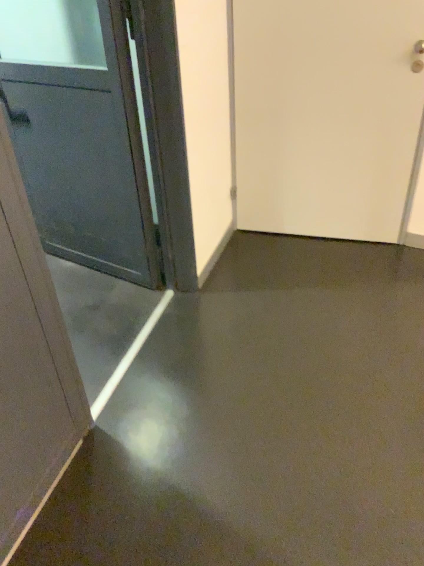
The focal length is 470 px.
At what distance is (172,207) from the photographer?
2.14 m

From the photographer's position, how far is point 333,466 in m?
1.55

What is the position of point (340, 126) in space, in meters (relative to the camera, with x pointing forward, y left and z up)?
(2.39, -0.65, 0.76)

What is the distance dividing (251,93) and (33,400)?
5.96ft

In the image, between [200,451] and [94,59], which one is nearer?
[200,451]

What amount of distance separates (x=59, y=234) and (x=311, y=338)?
1.49m

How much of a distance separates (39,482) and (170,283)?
115 centimetres

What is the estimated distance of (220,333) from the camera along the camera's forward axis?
2.11 metres

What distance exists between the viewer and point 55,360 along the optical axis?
1463 mm

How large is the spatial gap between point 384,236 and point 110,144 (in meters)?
1.57

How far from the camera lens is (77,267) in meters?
2.66

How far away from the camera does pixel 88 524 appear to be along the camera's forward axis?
1.42 m

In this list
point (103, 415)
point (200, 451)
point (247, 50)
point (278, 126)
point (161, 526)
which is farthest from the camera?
point (278, 126)

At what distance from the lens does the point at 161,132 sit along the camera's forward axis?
1948mm

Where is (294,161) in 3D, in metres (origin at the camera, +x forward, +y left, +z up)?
(2.56, -0.45, 0.62)

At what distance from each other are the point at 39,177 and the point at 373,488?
2070mm

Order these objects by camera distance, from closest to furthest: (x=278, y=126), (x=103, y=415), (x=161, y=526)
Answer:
(x=161, y=526), (x=103, y=415), (x=278, y=126)

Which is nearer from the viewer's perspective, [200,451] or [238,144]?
[200,451]

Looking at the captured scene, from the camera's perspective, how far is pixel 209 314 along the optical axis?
7.34ft

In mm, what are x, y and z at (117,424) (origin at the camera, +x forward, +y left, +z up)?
(1730, 343, -539)

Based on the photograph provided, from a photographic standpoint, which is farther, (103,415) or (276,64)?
(276,64)

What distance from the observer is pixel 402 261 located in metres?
2.53

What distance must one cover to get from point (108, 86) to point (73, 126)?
323 millimetres
